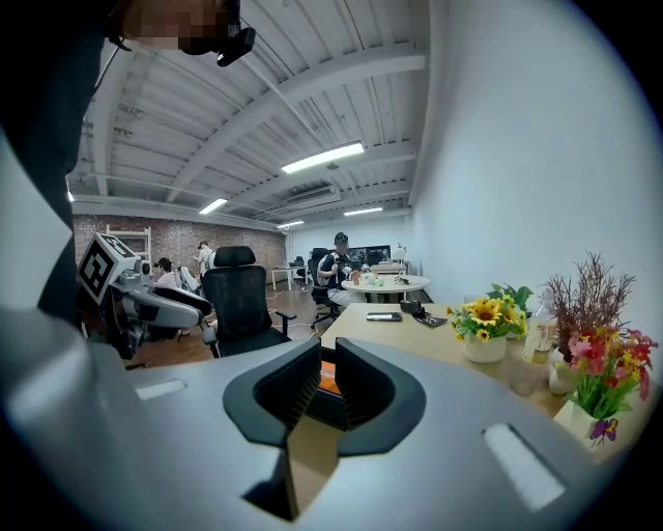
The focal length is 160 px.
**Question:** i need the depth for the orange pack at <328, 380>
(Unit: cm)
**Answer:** 25.3

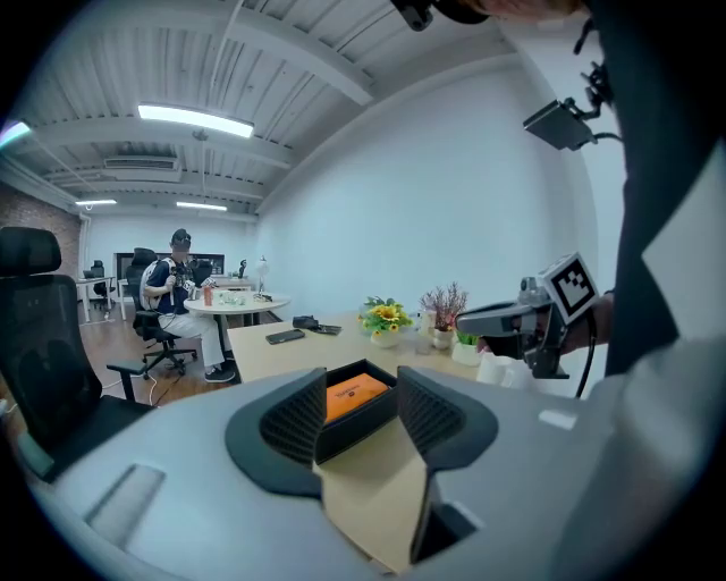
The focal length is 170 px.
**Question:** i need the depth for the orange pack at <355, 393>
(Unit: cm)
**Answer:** 29.6

